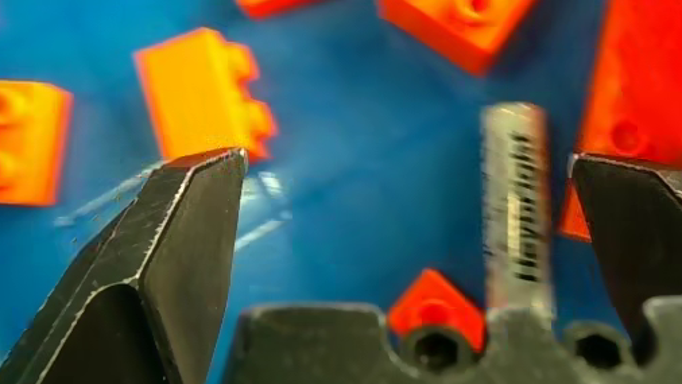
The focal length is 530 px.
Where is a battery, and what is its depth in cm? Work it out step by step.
Location: (514, 204)
Edge pixels: (482, 217), (548, 215)
Apparent span = sqrt((548 - 482)^2 + (217 - 215)^2) = 66 px
Real span: about 1.5 cm
Depth = focal length * real span / apparent span = 530 * 1.5 / 66 = 12.0 cm
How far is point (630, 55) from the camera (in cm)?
11.6
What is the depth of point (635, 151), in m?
0.113
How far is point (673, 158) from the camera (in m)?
0.101
